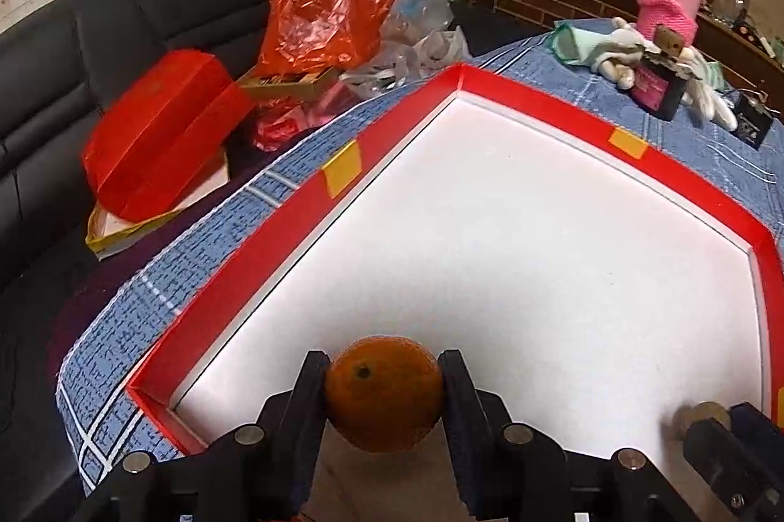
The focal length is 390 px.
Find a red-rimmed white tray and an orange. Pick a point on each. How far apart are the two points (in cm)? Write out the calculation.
Red-rimmed white tray: pixel (602, 288), depth ≈ 15.9 cm
Orange: pixel (386, 382), depth ≈ 9.5 cm
Offset in the image plane ≈ 10.2 cm
Depth offset = 15.9 − 9.5 = 6.4 cm
Total distance = √(offset in the image plane² + depth offset²) = √(10.2² + 6.4²) = 12.0 cm
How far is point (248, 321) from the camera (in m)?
0.141
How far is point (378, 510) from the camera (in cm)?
10.3
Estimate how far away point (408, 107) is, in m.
0.199
